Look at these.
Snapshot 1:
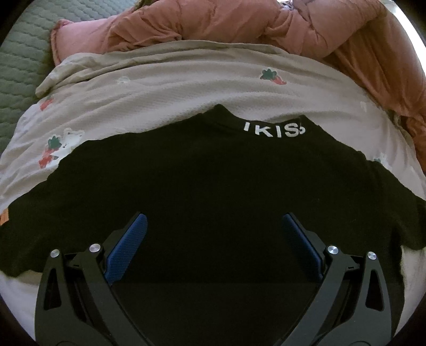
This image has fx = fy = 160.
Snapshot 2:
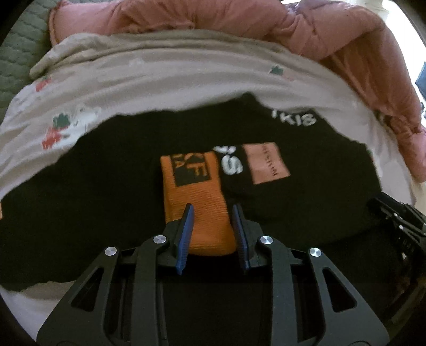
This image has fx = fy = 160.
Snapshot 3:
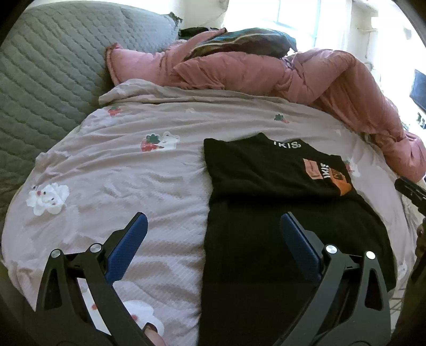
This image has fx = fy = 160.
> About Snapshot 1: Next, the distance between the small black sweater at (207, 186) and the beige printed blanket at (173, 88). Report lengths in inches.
7.1
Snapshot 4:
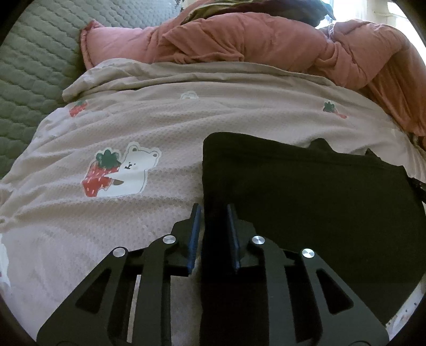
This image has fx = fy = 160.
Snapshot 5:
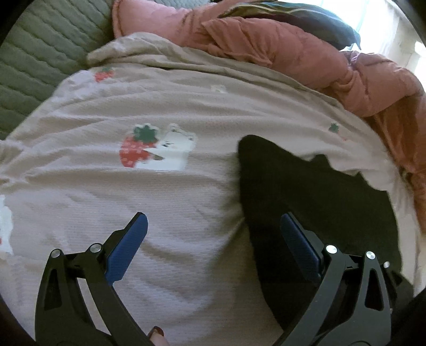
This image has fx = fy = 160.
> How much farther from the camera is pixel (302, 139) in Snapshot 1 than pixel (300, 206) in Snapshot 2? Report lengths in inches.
2.0
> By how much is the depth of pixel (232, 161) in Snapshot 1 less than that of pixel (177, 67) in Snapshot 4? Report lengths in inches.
6.6
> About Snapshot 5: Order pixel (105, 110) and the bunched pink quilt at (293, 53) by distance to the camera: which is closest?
pixel (105, 110)
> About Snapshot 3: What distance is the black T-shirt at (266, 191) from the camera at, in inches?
10.4
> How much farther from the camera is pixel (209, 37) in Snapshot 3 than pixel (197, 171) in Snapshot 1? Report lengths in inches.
17.1
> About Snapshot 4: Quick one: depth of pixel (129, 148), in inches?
7.2
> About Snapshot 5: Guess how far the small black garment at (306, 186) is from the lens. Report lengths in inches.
6.7
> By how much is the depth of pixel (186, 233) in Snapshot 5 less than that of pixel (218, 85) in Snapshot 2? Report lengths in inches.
3.5
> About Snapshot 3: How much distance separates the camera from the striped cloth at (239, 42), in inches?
21.5
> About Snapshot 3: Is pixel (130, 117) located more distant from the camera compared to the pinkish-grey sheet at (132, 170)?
yes
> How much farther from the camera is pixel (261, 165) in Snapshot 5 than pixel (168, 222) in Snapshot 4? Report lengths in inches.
2.0
